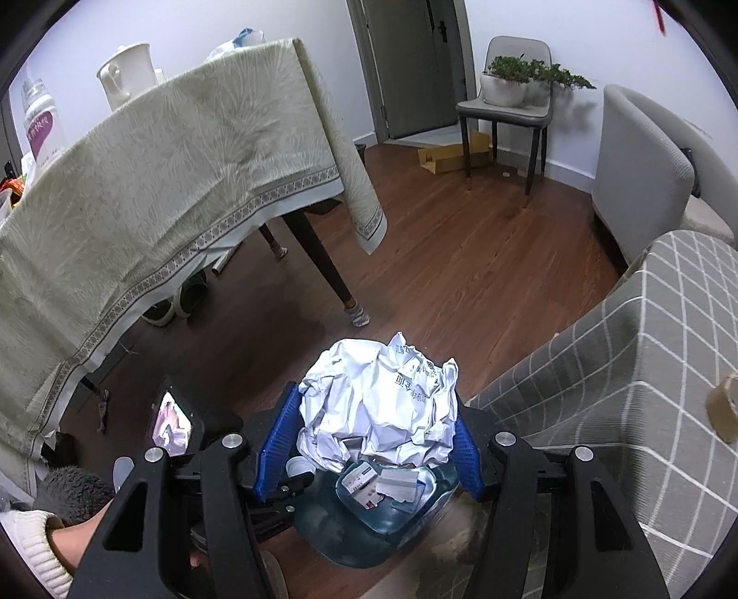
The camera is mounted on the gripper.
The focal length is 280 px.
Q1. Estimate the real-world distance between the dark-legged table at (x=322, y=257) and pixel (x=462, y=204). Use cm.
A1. 81.9cm

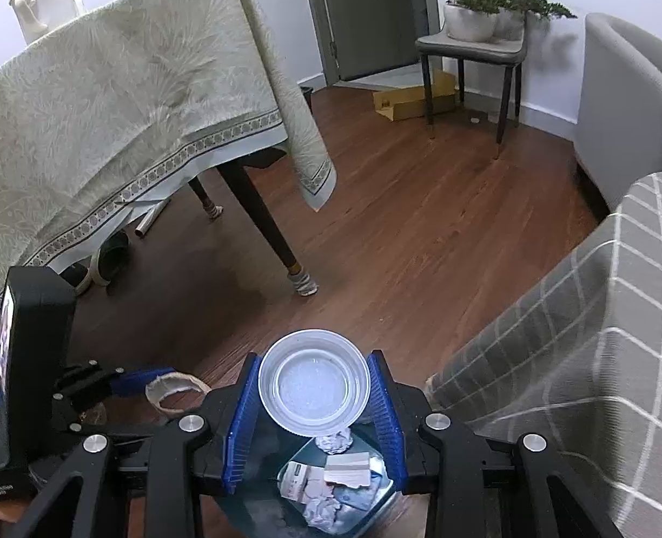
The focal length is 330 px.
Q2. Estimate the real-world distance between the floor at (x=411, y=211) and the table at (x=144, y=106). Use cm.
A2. 82.1cm

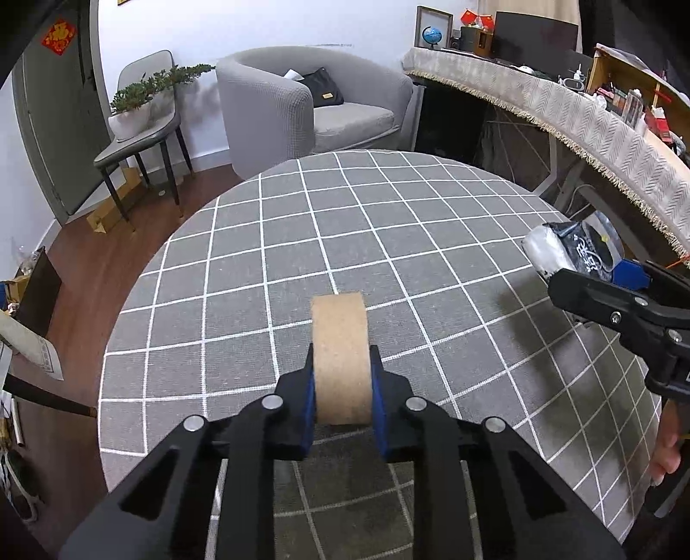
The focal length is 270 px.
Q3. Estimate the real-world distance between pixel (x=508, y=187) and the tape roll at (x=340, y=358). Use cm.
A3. 30.0cm

